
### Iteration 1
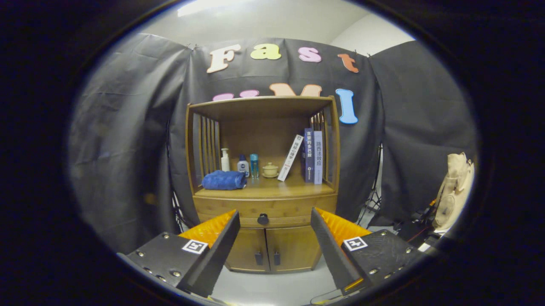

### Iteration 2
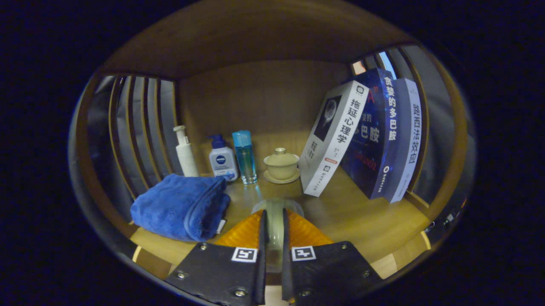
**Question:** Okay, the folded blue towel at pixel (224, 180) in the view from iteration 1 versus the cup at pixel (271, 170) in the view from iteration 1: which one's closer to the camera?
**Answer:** The folded blue towel.

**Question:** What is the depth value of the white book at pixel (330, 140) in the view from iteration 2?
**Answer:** Approximately 21.7 centimetres.

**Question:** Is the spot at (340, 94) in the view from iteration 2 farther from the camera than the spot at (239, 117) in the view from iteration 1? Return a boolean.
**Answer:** False

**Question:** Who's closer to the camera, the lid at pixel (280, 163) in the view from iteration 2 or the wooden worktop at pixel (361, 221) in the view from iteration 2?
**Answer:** The wooden worktop.

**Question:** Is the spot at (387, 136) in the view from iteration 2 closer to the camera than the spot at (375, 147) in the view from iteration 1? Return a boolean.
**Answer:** True

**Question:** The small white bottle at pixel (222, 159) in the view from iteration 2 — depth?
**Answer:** Approximately 31.5 centimetres.

